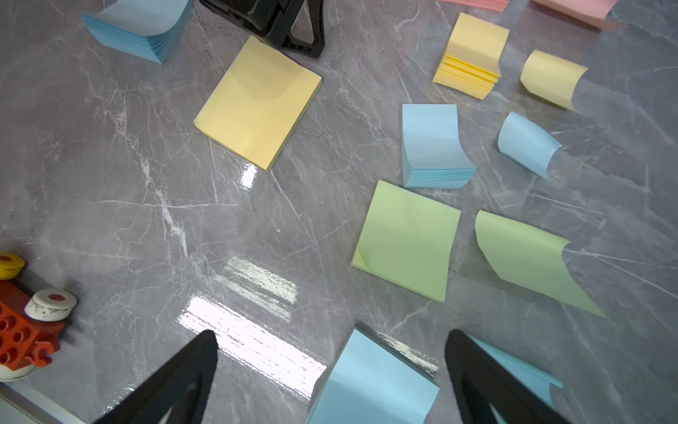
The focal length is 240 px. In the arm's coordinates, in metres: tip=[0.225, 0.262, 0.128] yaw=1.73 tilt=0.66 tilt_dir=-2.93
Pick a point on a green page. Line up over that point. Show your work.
Green page: pixel (403, 249)
Going straight down, the gripper lands at: (339, 296)
Gap right in the image ≈ 0.056 m
Gap up in the image ≈ 0.038 m
Image right, in the arm's axes = (cos(yaw), sin(yaw)) = (cos(1.73), sin(1.73)) = (-0.159, 0.987)
Image up, in the arm's axes = (-sin(yaw), cos(yaw)) = (-0.987, -0.159)
Move = gap right × image right + gap up × image up = 0.056 × (-0.159, 0.987) + 0.038 × (-0.987, -0.159) = (-0.046, 0.049) m
Goal = tip + move = (0.225, 0.262) + (-0.046, 0.049) = (0.179, 0.311) m
Distance to move = √((-0.046)² + 0.049²) = 0.067 m
Lined up before the move (within 0.02 m)? 0.067 ≥ 0.02, so no
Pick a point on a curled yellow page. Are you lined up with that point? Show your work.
Curled yellow page: pixel (549, 77)
Going straight down, the gripper lands at: (339, 296)
Gap right in the image ≈ 0.210 m
Gap up in the image ≈ 0.195 m
Image right, in the arm's axes = (cos(yaw), sin(yaw)) = (cos(1.73), sin(1.73)) = (-0.159, 0.987)
Image up, in the arm's axes = (-sin(yaw), cos(yaw)) = (-0.987, -0.159)
Move = gap right × image right + gap up × image up = 0.210 × (-0.159, 0.987) + 0.195 × (-0.987, -0.159) = (-0.226, 0.176) m
Goal = tip + move = (0.225, 0.262) + (-0.226, 0.176) = (-0.001, 0.438) m
Distance to move = √((-0.226)² + 0.176²) = 0.286 m
Lined up (within 0.02 m)? 0.286 ≥ 0.02, so no
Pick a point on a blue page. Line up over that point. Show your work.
Blue page: pixel (528, 145)
Going straight down, the gripper lands at: (339, 296)
Gap right in the image ≈ 0.179 m
Gap up in the image ≈ 0.128 m
Image right, in the arm's axes = (cos(yaw), sin(yaw)) = (cos(1.73), sin(1.73)) = (-0.159, 0.987)
Image up, in the arm's axes = (-sin(yaw), cos(yaw)) = (-0.987, -0.159)
Move = gap right × image right + gap up × image up = 0.179 × (-0.159, 0.987) + 0.128 × (-0.987, -0.159) = (-0.155, 0.156) m
Goal = tip + move = (0.225, 0.262) + (-0.155, 0.156) = (0.070, 0.418) m
Distance to move = √((-0.155)² + 0.156²) = 0.220 m
Lined up before the move (within 0.02 m)? 0.220 ≥ 0.02, so no
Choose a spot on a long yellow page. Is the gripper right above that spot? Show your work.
Long yellow page: pixel (250, 113)
Going straight down, the gripper lands at: (339, 296)
Gap right in the image ≈ -0.084 m
Gap up in the image ≈ 0.157 m
Image right, in the arm's axes = (cos(yaw), sin(yaw)) = (cos(1.73), sin(1.73)) = (-0.159, 0.987)
Image up, in the arm's axes = (-sin(yaw), cos(yaw)) = (-0.987, -0.159)
Move = gap right × image right + gap up × image up = -0.084 × (-0.159, 0.987) + 0.157 × (-0.987, -0.159) = (-0.142, -0.108) m
Goal = tip + move = (0.225, 0.262) + (-0.142, -0.108) = (0.083, 0.154) m
Distance to move = √((-0.142)² + (-0.108)²) = 0.178 m
Lined up (within 0.02 m)? 0.178 ≥ 0.02, so no
